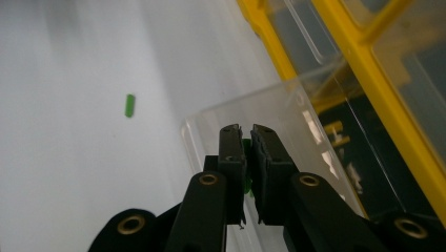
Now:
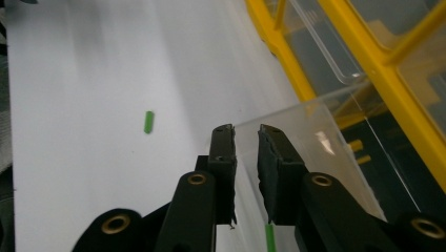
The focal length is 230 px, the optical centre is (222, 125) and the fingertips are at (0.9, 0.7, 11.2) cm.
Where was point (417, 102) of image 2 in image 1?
[389, 83]
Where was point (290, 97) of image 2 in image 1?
[272, 75]
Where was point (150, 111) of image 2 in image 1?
[131, 94]
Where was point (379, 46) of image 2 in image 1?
[354, 24]
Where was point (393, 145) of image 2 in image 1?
[372, 127]
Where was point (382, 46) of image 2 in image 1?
[357, 24]
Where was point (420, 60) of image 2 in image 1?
[394, 39]
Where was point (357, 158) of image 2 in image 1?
[338, 139]
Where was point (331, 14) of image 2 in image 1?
out of view
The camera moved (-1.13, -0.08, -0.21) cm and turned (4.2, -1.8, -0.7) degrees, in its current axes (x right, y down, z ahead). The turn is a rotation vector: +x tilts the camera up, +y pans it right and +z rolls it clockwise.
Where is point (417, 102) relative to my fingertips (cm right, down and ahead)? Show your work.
Same point in image 1: (389, 83)
Lens distortion: small
With the camera's turn undone = (389, 83) rotated by (-4.2, 1.8, 0.7) degrees = (399, 102)
Parallax in x = 399 - 417 = -18 px
Pixels from centre = 399 - 222 = 177 px
Depth = (focal length * move right - pixels from centre * move ahead) / parallax = (230 * (-1.13) - 177 * (-0.21)) / (-18) = (-259.9 - (-37.17)) / (-18) = -222.73 / (-18) = 12.4 cm
Right of the camera = (x - centre x) * depth / focal length = (417 - 222) * 12.4 / 230 = 10.5 cm
Down from the camera = (y - centre y) * depth / focal length = (102 - 125) * 12.4 / 230 = -1.2 cm
Offset = (right, down, depth) - fingertips = (10.5, -1.2, 12.4) - (0.9, 0.7, 11.2) = (9.6, -1.9, 1.2) cm
If I closed now, would that point be between the fingertips? no
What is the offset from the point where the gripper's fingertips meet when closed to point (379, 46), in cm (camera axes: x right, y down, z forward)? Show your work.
Same point in image 1: (354, 24)
Lens distortion: small
With the camera's turn undone = (354, 24) rotated by (-4.2, 1.8, 0.7) degrees = (361, 43)
Parallax in x = 361 - 379 = -18 px
Pixels from centre = 361 - 222 = 139 px
Depth = (focal length * move right - pixels from centre * move ahead) / parallax = (230 * (-1.13) - 139 * (-0.21)) / (-18) = (-259.9 - (-29.19)) / (-18) = -230.71 / (-18) = 12.8 cm
Right of the camera = (x - centre x) * depth / focal length = (379 - 222) * 12.8 / 230 = 8.7 cm
Down from the camera = (y - centre y) * depth / focal length = (46 - 125) * 12.8 / 230 = -4.4 cm
Offset = (right, down, depth) - fingertips = (8.7, -4.4, 12.8) - (0.9, 0.7, 11.2) = (7.8, -5.1, 1.6) cm
If I closed now, would that point be between the fingertips? no
